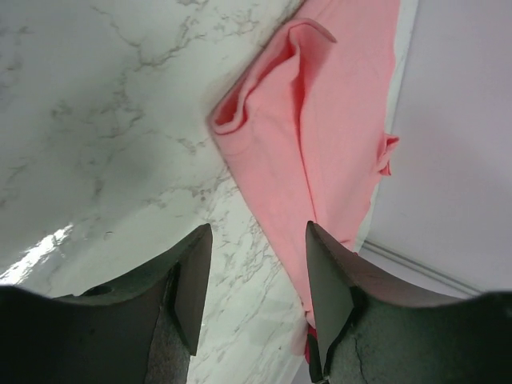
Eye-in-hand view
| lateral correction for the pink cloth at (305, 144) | Right |
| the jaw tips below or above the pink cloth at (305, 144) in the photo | Below |
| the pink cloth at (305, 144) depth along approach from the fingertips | 0.139 meters |
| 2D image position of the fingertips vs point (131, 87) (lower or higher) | Lower |
